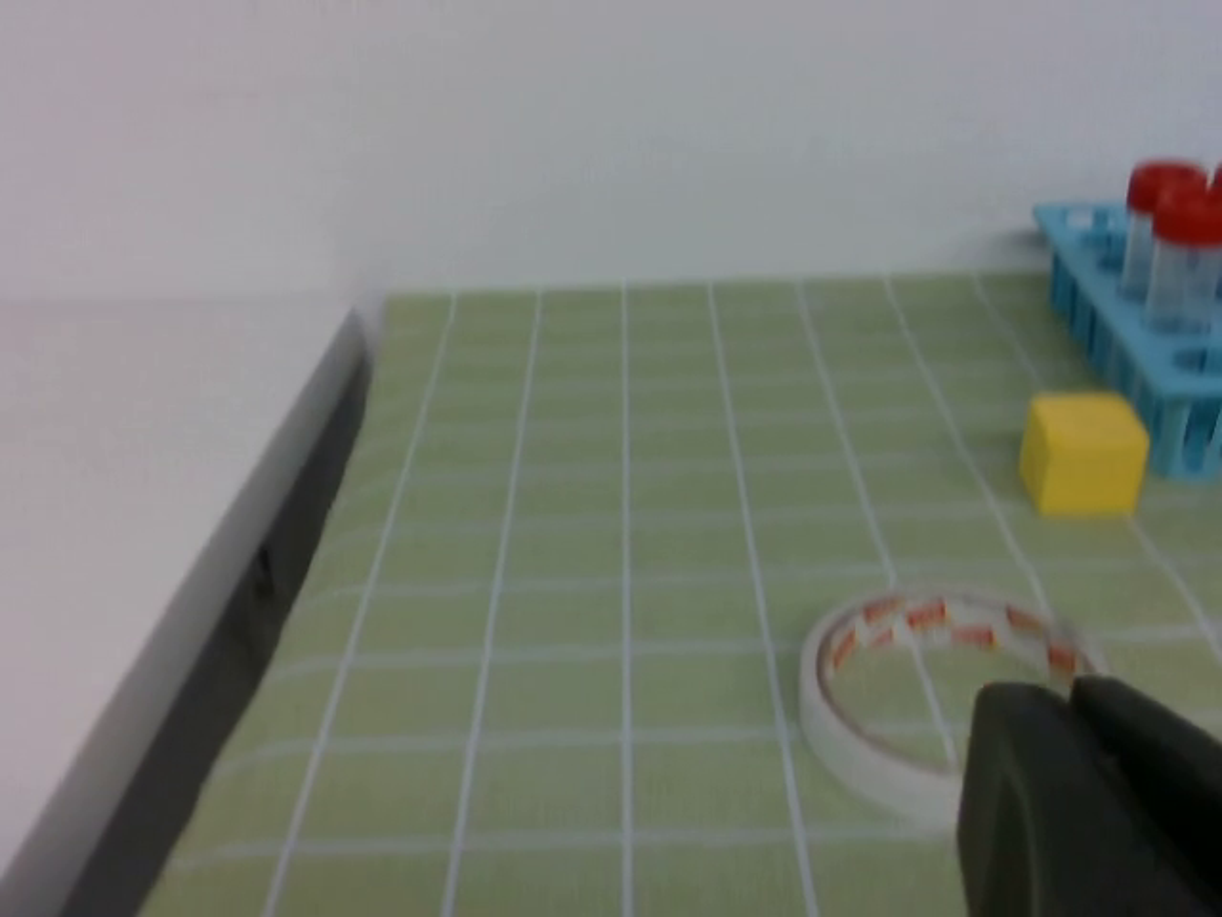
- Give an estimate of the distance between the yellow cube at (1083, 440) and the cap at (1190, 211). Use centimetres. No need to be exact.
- 10 centimetres.
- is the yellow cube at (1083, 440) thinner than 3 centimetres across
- No.
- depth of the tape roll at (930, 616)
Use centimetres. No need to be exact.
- 41 centimetres.
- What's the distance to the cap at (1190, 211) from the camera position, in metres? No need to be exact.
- 0.46 metres.
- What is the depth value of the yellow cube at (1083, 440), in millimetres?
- 456 millimetres.
